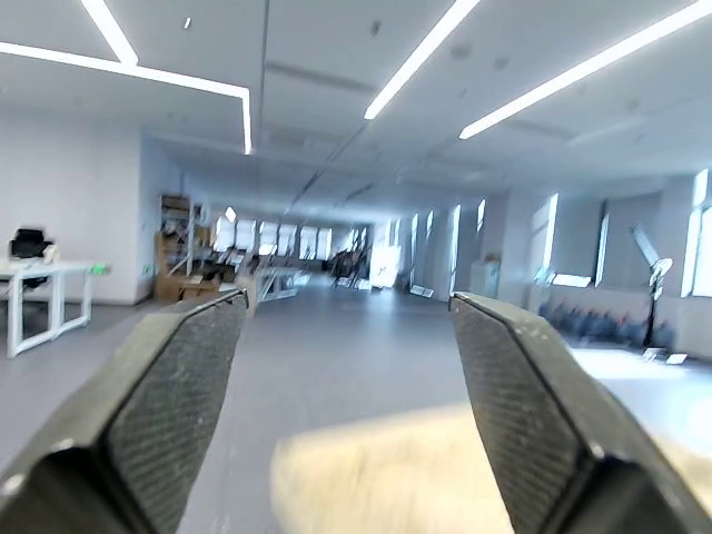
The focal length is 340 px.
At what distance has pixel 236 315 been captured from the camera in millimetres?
93

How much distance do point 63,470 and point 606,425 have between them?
0.077m

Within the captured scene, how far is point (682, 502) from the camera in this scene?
0.040m

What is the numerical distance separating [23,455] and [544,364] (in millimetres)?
79

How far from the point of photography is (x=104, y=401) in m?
0.052

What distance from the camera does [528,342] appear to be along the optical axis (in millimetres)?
64

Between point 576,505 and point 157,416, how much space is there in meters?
0.069

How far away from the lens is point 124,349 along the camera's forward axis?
0.202 feet

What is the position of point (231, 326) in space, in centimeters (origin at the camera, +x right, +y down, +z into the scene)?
(-3.3, 1.1, 9.0)

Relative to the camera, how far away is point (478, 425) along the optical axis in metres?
0.082

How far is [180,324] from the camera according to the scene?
0.067m

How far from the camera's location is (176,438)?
0.211ft

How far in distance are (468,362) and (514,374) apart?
0.022m

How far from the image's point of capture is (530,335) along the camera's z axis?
0.065 meters

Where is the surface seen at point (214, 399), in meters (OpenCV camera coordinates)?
(-0.034, 0.028, 0.081)

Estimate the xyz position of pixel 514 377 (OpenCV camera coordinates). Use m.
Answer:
(0.031, 0.018, 0.065)

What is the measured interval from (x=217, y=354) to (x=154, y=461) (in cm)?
2.8

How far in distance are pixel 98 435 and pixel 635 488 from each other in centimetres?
7.4
